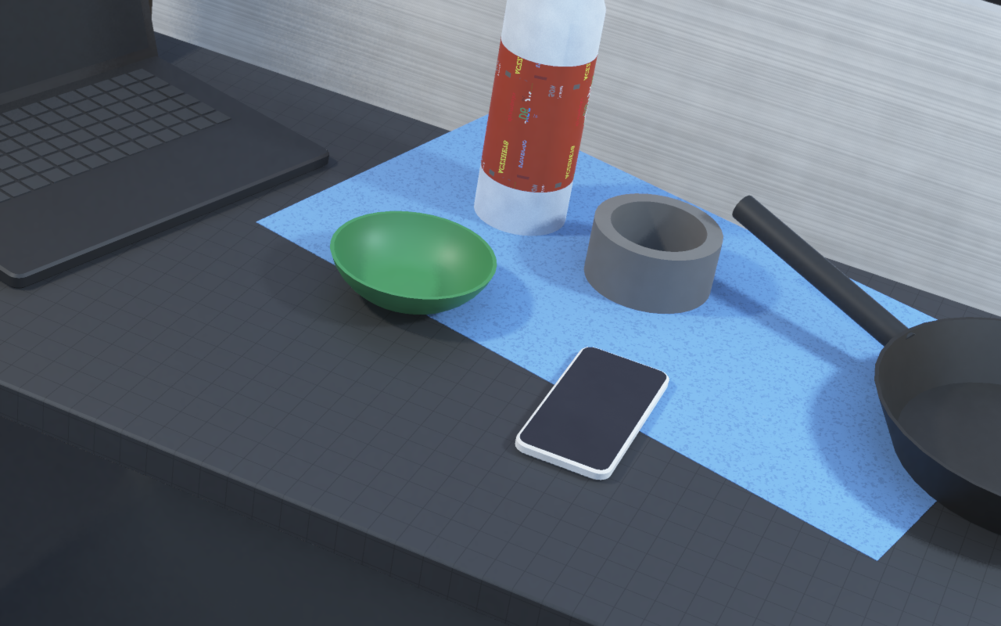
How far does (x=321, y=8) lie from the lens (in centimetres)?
205.5

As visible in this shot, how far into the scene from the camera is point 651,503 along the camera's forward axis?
48.42 inches

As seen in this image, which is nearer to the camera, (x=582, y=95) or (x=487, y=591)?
(x=487, y=591)

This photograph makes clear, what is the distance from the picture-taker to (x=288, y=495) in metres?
1.181

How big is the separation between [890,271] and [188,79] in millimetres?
752

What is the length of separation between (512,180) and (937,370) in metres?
0.358

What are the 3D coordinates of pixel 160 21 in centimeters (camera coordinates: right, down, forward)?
(-39.0, -33.4, 215.0)

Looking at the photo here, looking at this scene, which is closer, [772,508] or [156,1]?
[772,508]

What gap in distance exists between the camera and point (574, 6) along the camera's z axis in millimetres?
1402

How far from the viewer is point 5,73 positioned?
1.529m

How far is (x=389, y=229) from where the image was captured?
4.699ft

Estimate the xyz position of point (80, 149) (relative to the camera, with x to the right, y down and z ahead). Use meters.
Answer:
(-0.334, -0.130, 1.487)

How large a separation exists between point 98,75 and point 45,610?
2.880ft

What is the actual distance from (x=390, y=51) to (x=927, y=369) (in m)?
0.853

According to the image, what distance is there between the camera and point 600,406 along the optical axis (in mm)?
1300

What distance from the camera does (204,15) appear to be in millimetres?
2121
